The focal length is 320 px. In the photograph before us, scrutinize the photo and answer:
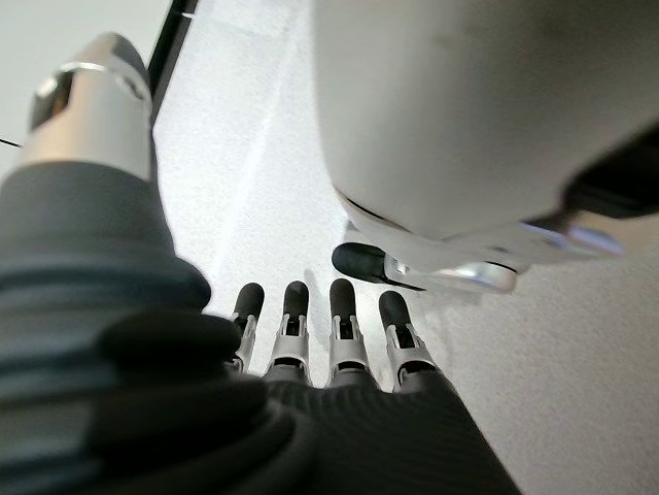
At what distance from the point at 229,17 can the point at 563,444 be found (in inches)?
41.20

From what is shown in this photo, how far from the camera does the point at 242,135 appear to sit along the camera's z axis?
68.7 centimetres

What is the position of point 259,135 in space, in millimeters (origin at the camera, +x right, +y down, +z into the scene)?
(-100, -198, 683)

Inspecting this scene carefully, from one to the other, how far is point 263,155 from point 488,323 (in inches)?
21.57

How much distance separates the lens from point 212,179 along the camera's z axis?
685 millimetres

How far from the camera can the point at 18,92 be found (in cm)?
45.3

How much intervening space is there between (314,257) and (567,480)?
57.5 cm

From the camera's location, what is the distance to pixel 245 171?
679 millimetres

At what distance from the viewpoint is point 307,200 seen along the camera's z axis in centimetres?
65.9

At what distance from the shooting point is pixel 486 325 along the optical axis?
61.2 centimetres

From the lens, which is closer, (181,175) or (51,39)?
(51,39)

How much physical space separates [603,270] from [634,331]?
0.12 m

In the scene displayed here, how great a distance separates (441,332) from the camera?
618 millimetres

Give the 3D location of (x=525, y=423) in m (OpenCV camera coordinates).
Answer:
(0.388, 0.345, 0.589)

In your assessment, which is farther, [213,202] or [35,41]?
[213,202]

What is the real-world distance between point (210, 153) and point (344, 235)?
335mm

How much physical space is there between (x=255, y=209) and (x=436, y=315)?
410 mm

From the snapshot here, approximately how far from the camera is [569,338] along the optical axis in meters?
0.60

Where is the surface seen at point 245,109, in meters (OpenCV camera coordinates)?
(-0.132, -0.255, 0.692)

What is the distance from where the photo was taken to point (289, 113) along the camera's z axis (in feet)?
2.23

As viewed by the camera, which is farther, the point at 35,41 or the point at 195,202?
the point at 195,202
